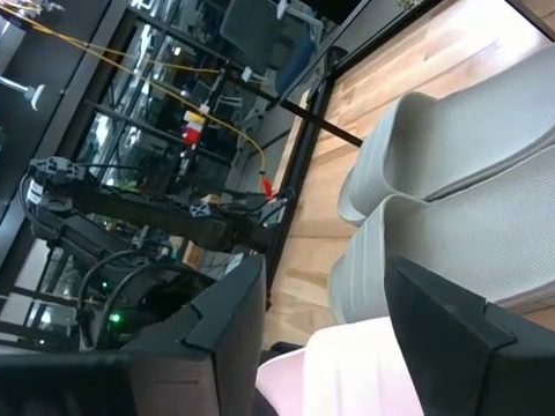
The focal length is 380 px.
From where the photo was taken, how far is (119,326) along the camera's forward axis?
1.230 feet

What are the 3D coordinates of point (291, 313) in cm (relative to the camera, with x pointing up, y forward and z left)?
(-16.6, 59.2, -2.3)

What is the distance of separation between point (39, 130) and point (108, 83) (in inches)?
32.06

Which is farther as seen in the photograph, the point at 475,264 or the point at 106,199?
the point at 106,199

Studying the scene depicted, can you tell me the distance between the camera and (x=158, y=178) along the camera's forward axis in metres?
4.127

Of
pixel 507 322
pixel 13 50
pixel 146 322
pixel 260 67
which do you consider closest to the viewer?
pixel 507 322

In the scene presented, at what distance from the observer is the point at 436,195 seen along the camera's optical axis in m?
0.285

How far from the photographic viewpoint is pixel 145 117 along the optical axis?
4164 millimetres

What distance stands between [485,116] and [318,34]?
308.7 cm

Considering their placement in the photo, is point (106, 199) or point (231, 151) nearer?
point (106, 199)

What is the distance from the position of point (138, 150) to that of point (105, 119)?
452 mm

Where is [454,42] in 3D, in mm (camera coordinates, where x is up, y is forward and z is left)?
(208, 456, -223)

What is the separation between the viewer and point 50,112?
12.790 feet

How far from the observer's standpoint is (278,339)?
0.606 meters

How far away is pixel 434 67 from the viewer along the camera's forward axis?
1.566ft

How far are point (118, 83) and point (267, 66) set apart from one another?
6.134 feet

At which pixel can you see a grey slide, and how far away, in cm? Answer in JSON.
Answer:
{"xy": [509, 220], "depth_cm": 21.8}

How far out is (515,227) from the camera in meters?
0.213
